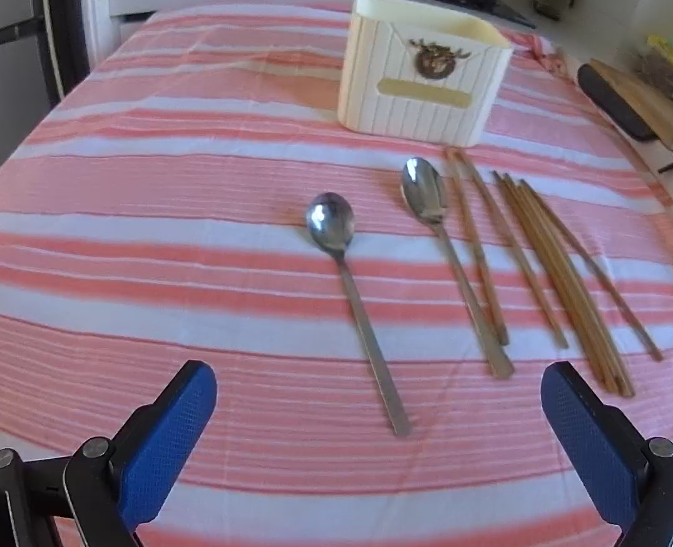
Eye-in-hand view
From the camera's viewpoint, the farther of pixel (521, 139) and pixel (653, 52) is pixel (653, 52).
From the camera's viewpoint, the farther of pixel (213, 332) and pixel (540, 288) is pixel (540, 288).
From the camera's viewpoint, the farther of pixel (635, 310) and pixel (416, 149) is pixel (416, 149).
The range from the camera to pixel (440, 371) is 225 mm.
